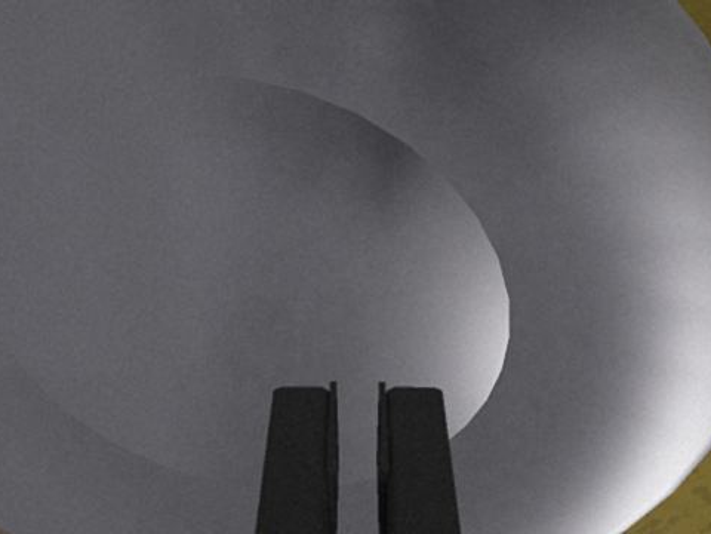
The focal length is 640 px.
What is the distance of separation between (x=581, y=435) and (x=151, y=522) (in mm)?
149

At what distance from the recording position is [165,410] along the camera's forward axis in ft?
0.657

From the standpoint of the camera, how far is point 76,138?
0.477 ft

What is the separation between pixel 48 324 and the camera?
182 millimetres

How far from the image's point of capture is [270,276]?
164 mm

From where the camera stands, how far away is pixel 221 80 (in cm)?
13.4

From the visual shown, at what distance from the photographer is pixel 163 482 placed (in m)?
0.221

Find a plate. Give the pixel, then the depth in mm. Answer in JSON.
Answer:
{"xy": [307, 245], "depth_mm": 158}

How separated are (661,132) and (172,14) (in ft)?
0.310

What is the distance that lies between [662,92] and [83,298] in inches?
5.80

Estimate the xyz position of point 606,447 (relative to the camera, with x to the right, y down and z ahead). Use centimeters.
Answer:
(6.9, 4.9, 17.7)

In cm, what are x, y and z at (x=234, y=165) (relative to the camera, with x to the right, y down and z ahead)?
(-2.7, -2.3, 14.6)

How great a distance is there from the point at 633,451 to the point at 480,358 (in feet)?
0.157

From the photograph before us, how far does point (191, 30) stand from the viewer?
125mm

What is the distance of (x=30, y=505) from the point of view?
22.0cm
